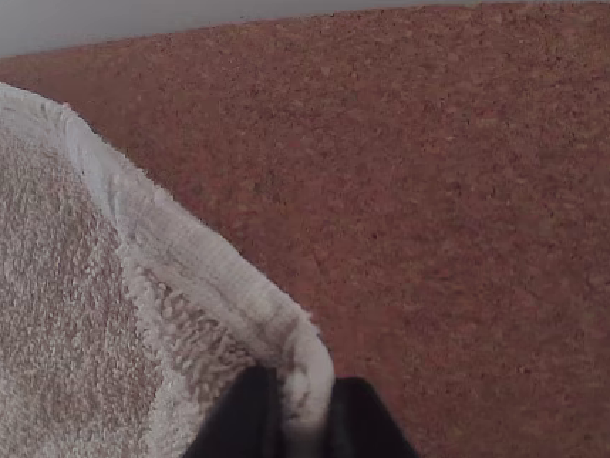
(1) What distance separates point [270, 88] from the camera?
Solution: 0.173 m or so.
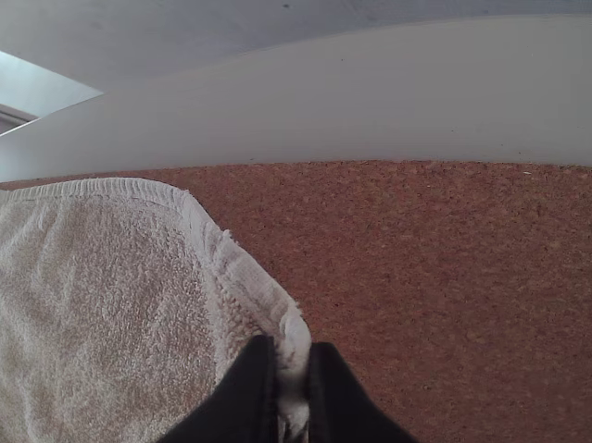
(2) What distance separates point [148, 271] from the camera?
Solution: 0.207 m or so.
